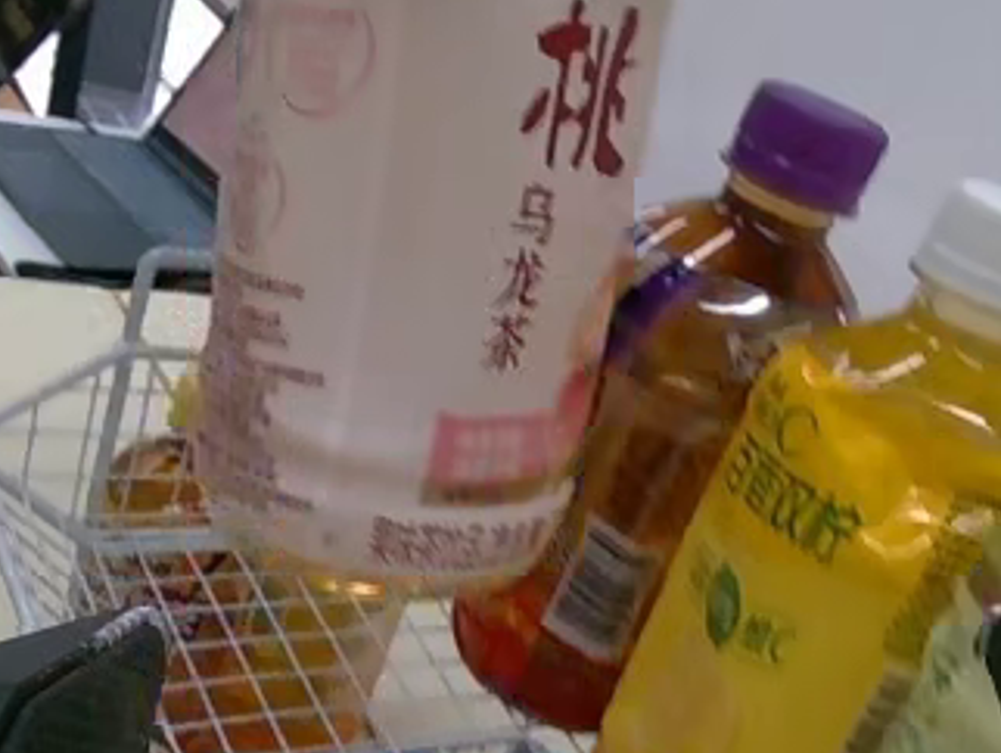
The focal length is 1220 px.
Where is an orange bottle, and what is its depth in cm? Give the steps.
Location: (738, 269)
Opposite edges: (488, 685), (845, 105)
Size in pixels = √((845 - 488)² + (685 - 105)²) = 681 px
Real size ≈ 15.6 cm
Depth = focal length × real size / size in pixels = 1220 × 15.6 / 681 = 27.9 cm
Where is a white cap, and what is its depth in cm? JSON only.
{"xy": [999, 247], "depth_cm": 20.5}
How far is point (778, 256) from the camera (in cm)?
26.0
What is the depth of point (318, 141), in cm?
17.7
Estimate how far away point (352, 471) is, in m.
0.194
